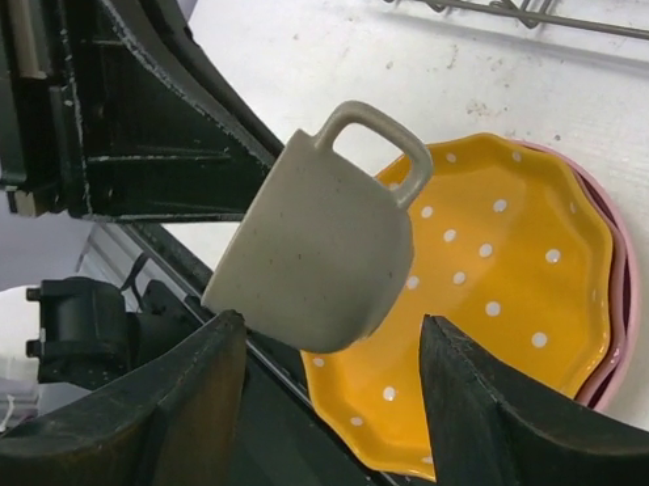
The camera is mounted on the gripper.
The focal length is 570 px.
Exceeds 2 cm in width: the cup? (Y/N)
Y
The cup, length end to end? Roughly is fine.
8 cm
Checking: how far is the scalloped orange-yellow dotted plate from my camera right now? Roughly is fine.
31 cm
